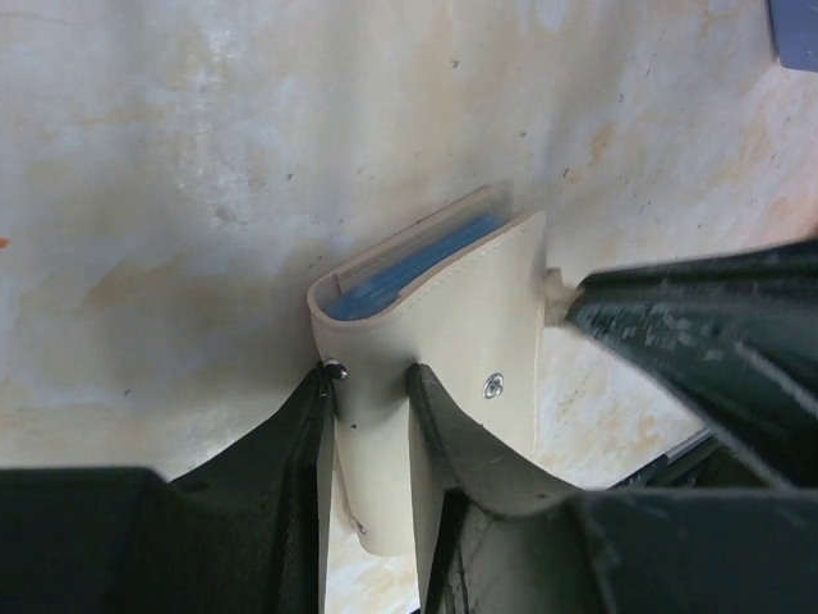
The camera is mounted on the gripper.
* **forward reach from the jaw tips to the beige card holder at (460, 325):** 1.1 centimeters
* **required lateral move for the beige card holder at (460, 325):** Right
